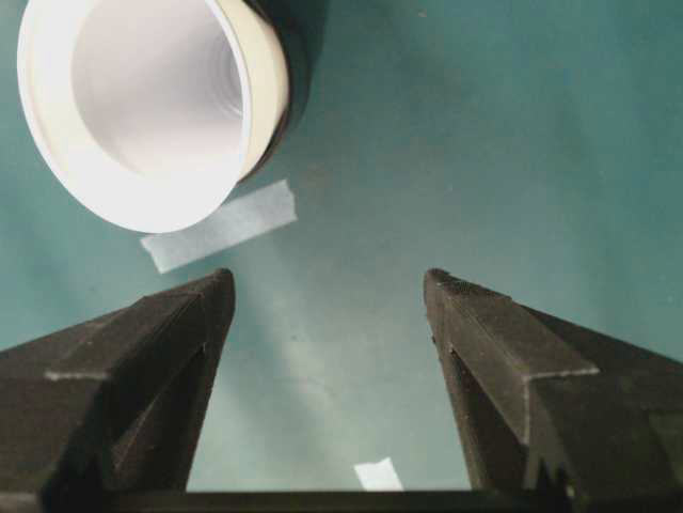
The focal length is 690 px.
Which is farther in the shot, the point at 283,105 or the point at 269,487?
the point at 269,487

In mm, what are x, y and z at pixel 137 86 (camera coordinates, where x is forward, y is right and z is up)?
(224, -65, 58)

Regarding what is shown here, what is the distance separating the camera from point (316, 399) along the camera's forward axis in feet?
1.06

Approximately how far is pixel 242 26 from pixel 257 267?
5.64 inches

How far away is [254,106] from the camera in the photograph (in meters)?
0.17

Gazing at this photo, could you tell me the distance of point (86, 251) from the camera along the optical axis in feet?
1.01

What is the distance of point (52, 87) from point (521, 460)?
162 mm

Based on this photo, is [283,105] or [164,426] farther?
[283,105]

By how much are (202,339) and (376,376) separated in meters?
0.20

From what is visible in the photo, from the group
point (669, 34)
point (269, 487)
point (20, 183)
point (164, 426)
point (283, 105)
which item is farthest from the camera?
point (269, 487)

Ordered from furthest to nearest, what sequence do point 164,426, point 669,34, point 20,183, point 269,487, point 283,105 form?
point 269,487 > point 20,183 > point 669,34 > point 283,105 > point 164,426

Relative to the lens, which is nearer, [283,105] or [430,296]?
[430,296]

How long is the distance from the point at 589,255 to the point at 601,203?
2.3 cm

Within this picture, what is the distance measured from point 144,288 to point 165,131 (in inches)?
3.91

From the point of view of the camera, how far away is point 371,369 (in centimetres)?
31.6

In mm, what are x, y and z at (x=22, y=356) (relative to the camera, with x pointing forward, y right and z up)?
(97, -44, -13)

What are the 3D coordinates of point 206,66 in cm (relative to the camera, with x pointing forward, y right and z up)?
(25.6, -4.8, 7.4)

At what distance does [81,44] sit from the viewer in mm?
199

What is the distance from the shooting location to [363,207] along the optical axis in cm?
28.9

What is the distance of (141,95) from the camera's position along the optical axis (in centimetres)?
22.7

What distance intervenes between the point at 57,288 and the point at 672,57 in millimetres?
273

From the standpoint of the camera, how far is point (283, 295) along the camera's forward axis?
306 millimetres

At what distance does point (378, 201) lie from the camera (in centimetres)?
28.8
